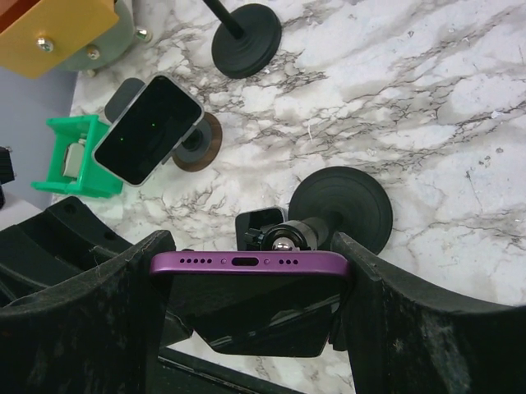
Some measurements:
Operator: Should the camera swing left or right to bring the phone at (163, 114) toward the centre of the view?
Robot: left
Operator: Which half of the photo should I crop off to keep the phone, left or right?
Robot: right
